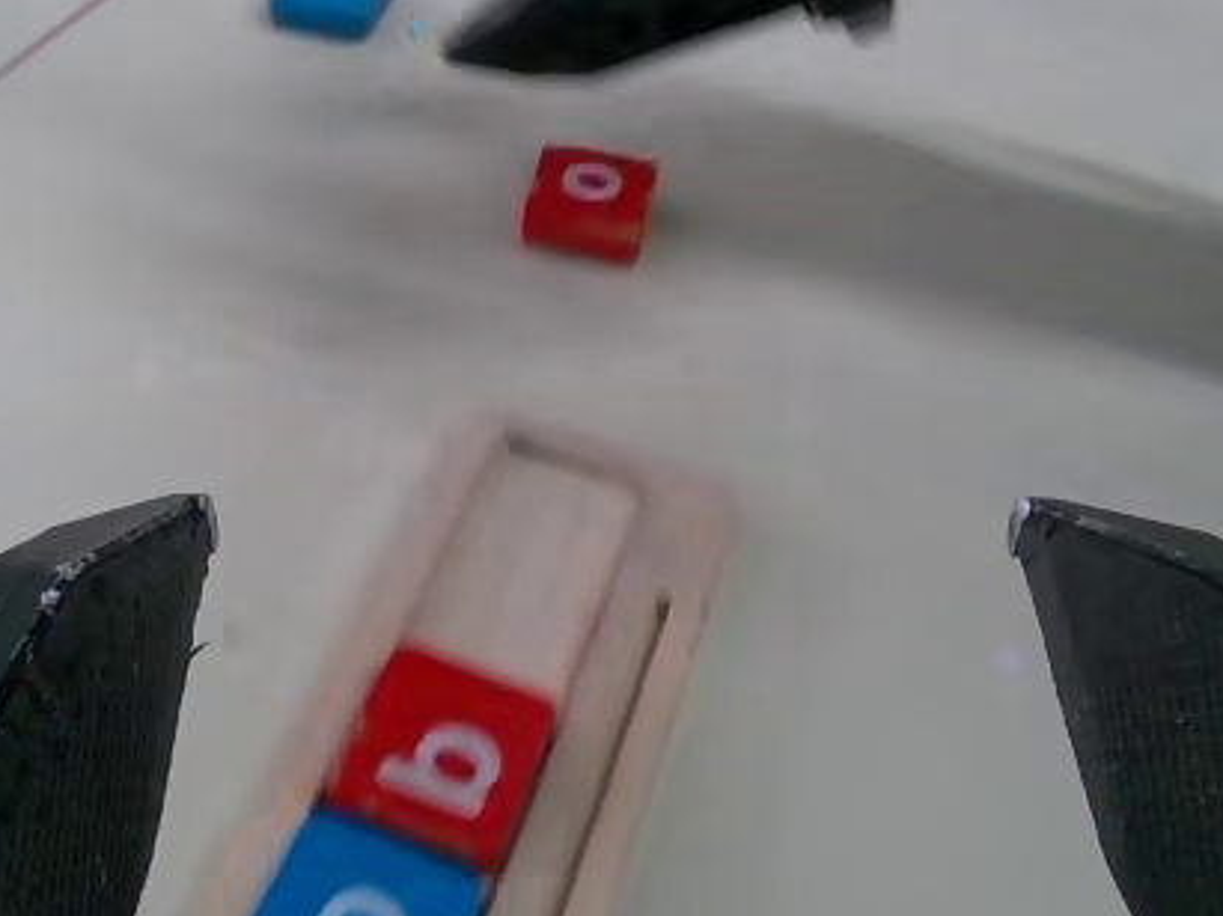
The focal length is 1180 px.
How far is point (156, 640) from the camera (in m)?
0.089
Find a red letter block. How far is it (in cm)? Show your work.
Location: (590, 194)
Edge pixels: (532, 190), (645, 215)
Size in the image = sqrt((645 - 532)**2 + (215 - 190)**2) = 116 px
Actual size ~ 2.8 cm
Depth = focal length * actual size / size in the image = 1180 * 2.8 / 116 = 28.5 cm
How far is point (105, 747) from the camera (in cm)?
7.8
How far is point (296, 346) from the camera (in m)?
0.262
